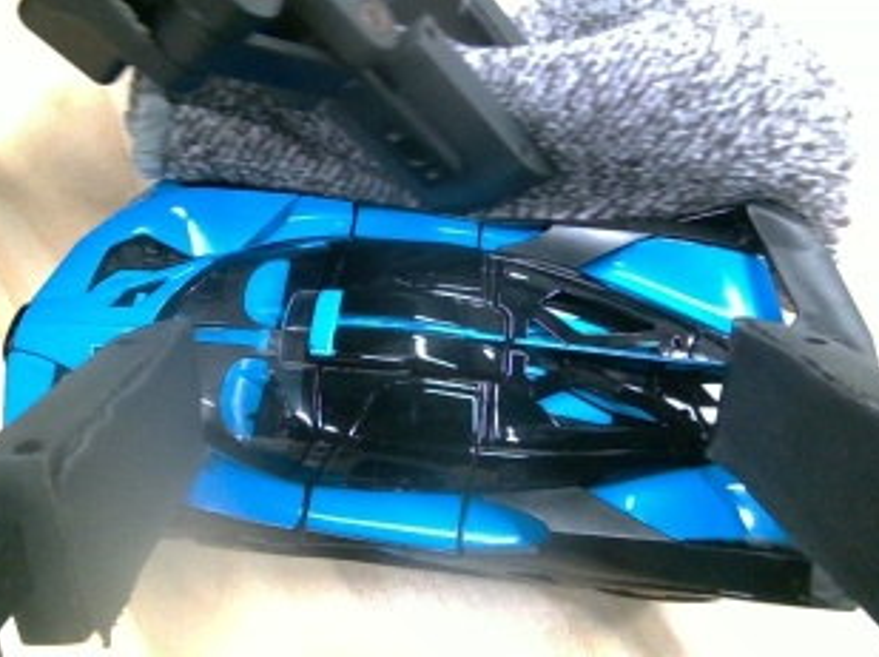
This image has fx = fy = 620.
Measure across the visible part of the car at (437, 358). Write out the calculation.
True span ~ 6.1 cm
Endpoints: (426, 563), (446, 216)
Span in pixels = sqrt((446 - 426)**2 + (563 - 216)**2) = 348 px
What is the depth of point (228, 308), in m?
0.11
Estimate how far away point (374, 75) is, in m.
0.10
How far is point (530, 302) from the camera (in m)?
0.10
